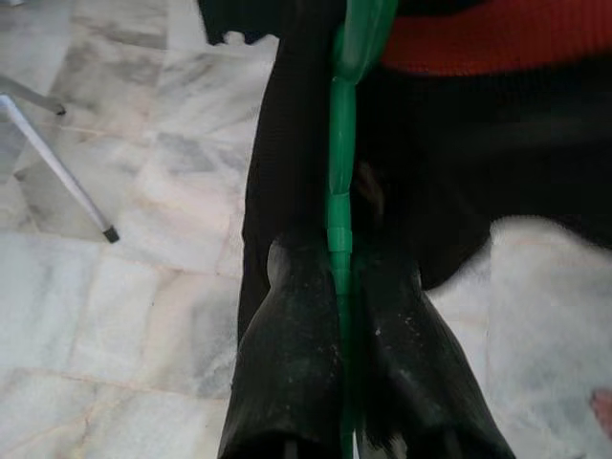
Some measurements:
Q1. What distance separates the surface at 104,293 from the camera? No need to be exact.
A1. 82 cm

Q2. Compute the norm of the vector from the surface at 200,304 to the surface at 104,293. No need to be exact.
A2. 21 cm

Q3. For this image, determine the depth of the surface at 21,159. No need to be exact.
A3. 95 cm

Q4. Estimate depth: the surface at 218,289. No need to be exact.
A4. 83 cm

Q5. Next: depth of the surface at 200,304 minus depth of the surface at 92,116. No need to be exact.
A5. -21 cm

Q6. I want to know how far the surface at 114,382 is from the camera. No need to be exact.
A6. 75 cm

